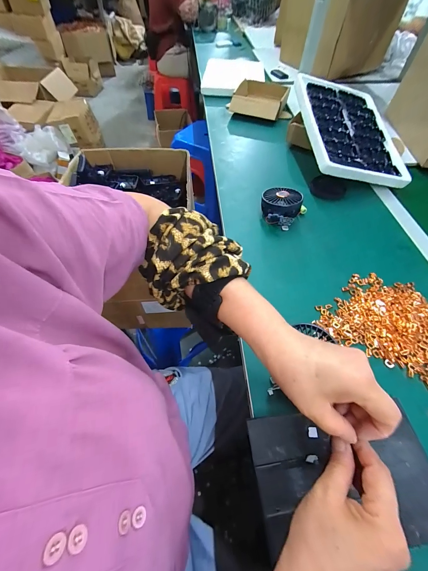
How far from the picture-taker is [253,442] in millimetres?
285

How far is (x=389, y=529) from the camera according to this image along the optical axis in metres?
0.168

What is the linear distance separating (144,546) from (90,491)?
2.66 inches

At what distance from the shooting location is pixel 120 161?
0.604 m

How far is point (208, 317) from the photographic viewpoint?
27.7 cm

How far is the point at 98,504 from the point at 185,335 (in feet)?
3.290

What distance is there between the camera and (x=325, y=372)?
198 mm

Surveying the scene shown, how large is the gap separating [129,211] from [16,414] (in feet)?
0.618

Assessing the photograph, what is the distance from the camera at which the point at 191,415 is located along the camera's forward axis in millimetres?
482

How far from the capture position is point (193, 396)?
498 millimetres

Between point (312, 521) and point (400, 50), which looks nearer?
point (312, 521)

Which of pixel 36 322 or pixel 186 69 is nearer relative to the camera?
pixel 36 322

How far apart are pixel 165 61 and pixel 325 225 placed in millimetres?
2073

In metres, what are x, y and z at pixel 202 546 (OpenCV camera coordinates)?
(-0.023, 0.496, 0.456)

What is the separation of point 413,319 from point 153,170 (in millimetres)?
643

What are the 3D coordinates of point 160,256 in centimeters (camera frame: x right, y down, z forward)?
(-5.7, -3.1, 25.4)

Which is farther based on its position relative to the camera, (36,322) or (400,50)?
(400,50)

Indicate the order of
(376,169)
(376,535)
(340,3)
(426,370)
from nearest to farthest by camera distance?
(376,535), (426,370), (376,169), (340,3)

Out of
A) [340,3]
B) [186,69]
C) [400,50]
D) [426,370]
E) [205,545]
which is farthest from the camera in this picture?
[186,69]

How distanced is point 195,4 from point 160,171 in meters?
1.629

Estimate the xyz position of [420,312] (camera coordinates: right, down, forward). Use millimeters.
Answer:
(343, 45, 398)

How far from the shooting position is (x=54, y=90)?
6.490 feet

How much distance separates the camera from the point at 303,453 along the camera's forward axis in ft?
0.916
